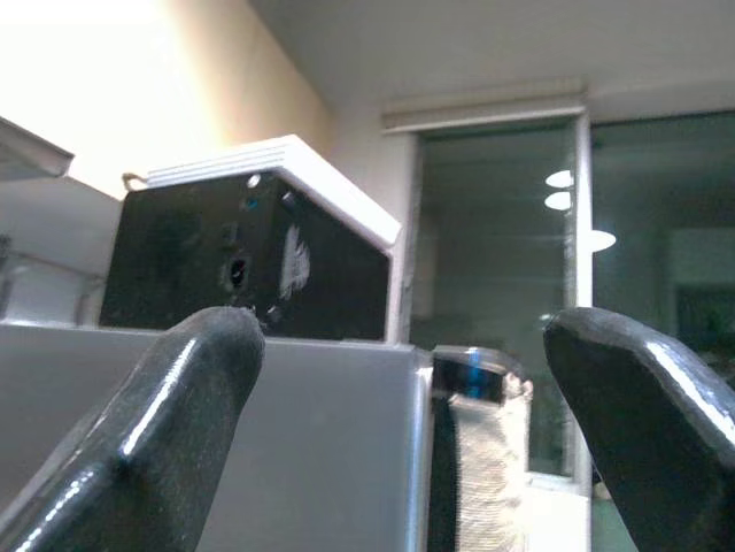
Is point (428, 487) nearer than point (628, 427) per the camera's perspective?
No

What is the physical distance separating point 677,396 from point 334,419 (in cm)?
22.6

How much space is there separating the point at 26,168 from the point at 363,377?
844mm

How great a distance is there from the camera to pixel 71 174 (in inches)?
32.51

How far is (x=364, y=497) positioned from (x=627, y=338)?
21.8 centimetres

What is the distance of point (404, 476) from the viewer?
25.6cm

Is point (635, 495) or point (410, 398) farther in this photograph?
point (410, 398)

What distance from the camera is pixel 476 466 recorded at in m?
0.270

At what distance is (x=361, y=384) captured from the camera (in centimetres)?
27.0

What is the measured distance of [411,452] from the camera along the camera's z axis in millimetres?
258

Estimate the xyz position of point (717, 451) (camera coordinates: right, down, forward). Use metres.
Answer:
(0.044, 0.021, 0.059)

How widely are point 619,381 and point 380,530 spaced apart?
0.708 ft

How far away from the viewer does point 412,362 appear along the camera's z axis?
26.3 centimetres

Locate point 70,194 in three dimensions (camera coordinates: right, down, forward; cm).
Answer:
(-56.4, -16.9, 86.6)

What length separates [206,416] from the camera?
71 millimetres

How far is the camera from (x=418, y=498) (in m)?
0.252

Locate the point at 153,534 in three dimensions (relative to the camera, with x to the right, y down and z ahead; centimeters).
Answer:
(-2.8, 3.2, 6.0)

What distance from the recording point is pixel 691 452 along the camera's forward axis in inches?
2.45

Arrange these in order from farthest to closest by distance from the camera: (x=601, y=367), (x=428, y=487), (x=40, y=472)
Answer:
(x=428, y=487) → (x=601, y=367) → (x=40, y=472)

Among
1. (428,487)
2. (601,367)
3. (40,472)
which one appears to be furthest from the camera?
(428,487)

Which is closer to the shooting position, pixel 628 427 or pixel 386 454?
pixel 628 427

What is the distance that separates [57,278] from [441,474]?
0.890 m
